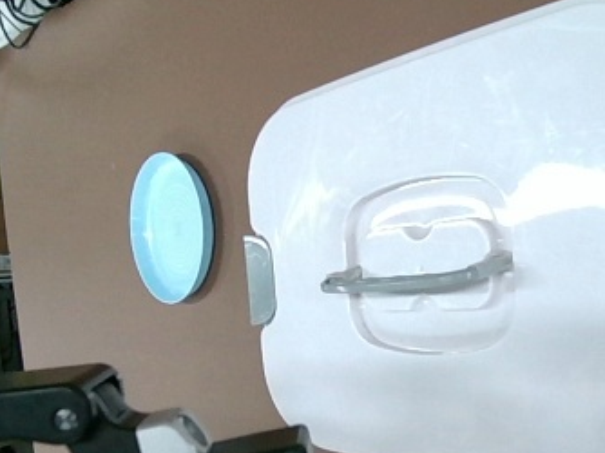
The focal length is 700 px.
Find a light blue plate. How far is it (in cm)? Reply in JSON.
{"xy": [171, 211], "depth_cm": 86.4}
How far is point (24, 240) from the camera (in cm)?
126.6
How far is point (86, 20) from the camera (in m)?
0.996
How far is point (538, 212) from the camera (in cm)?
33.7
